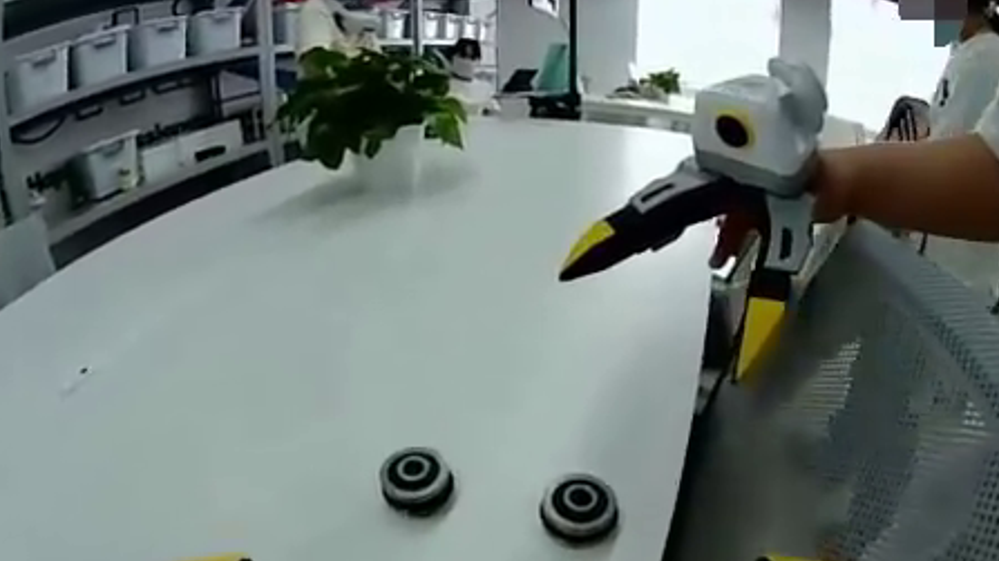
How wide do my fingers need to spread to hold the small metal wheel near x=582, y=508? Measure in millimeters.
42 millimeters
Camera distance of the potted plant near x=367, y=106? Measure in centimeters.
72.4 centimeters
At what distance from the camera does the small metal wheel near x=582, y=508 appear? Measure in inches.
9.8 inches
